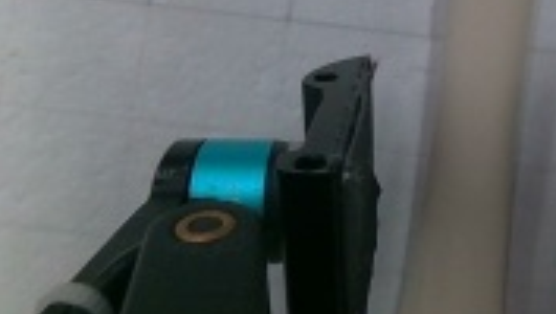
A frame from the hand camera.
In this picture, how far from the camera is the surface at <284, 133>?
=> 116 mm
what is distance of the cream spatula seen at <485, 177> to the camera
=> 99 mm
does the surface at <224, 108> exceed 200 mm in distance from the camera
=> No
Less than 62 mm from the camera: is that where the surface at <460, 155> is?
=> No
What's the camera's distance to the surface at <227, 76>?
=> 118 mm
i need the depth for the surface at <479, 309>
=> 98 mm
